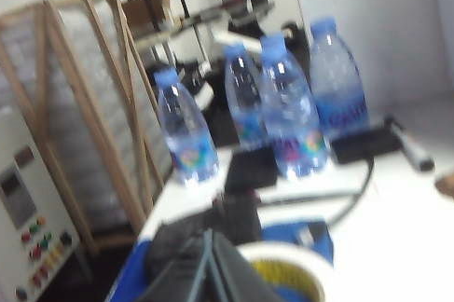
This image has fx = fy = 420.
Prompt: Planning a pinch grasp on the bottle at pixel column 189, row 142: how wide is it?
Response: My estimate is 6.5 cm.

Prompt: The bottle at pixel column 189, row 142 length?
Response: Roughly 17.4 cm.

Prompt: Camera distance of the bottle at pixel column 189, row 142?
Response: Estimated at 62.7 cm.

